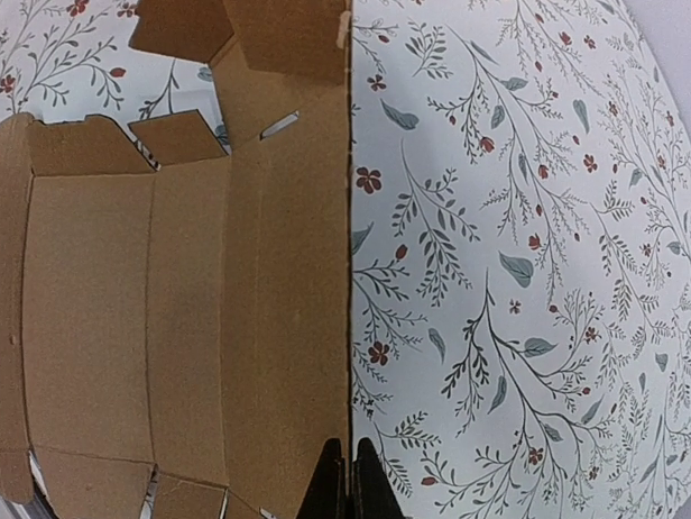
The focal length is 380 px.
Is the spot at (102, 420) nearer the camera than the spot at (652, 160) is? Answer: Yes
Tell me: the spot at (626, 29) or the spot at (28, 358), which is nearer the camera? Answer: spot at (28, 358)
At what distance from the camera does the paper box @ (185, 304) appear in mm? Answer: 192
